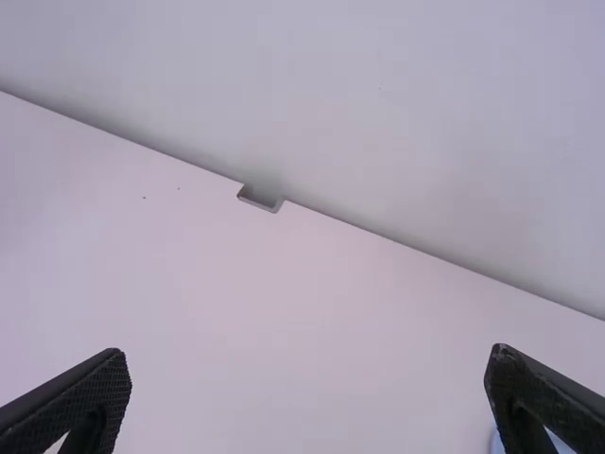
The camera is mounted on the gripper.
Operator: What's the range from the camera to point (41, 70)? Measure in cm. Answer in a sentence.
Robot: Point (41, 70) sits 57.2 cm from the camera.
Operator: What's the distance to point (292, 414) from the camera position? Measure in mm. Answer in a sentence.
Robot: Point (292, 414) appears at a camera distance of 364 mm.
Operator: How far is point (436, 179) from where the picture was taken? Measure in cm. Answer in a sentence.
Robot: The distance from the camera to point (436, 179) is 44.5 cm.
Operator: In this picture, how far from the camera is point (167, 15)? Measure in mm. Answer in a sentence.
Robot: The distance between the lens and point (167, 15) is 421 mm.
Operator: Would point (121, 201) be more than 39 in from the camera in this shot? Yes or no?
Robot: no
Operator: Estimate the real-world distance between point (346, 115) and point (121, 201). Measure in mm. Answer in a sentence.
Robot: Measured in 3D, the distance from point (346, 115) to point (121, 201) is 319 mm.
